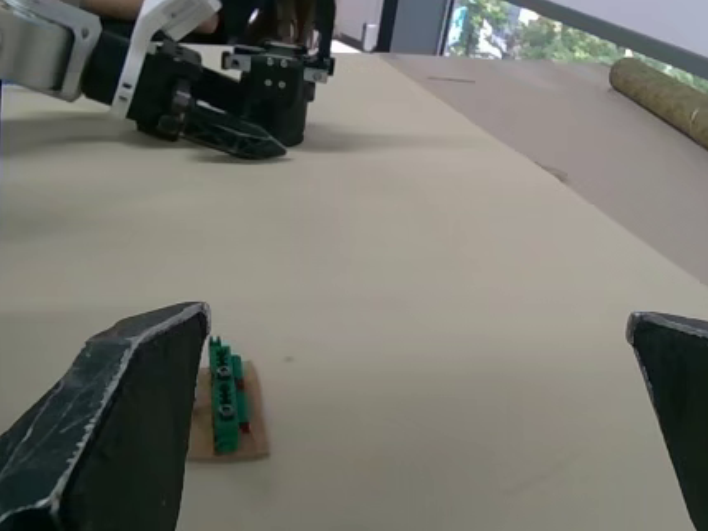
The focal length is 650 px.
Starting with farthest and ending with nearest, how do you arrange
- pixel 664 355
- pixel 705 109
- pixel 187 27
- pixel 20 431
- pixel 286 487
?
pixel 705 109
pixel 187 27
pixel 286 487
pixel 664 355
pixel 20 431

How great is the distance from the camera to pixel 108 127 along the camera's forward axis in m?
0.47

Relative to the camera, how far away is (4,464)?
62 mm

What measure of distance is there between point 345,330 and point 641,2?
0.82 meters

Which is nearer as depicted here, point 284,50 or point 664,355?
point 664,355

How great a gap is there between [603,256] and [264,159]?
23.8 centimetres

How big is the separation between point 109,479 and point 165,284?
0.26 metres

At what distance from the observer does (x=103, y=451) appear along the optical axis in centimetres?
6.6

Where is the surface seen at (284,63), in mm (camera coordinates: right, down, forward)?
(-48, -141, 449)

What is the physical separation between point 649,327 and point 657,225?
1.311 ft

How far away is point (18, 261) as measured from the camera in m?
0.32

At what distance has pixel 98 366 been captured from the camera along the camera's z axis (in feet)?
0.24

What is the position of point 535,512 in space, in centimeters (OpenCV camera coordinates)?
(6.5, 8.8, 22.6)

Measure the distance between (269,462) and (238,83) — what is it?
11.86 inches

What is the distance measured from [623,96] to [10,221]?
26.51 inches

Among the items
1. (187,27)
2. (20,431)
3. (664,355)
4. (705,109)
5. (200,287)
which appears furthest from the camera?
(705,109)

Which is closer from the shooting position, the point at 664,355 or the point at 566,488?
the point at 664,355

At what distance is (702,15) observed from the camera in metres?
0.80

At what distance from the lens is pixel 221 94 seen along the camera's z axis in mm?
455

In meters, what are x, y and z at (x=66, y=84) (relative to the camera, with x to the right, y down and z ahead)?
(-0.186, -0.117, 0.422)

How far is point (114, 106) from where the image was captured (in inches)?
16.79

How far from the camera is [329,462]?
0.775 feet

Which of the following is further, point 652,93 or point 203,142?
point 652,93
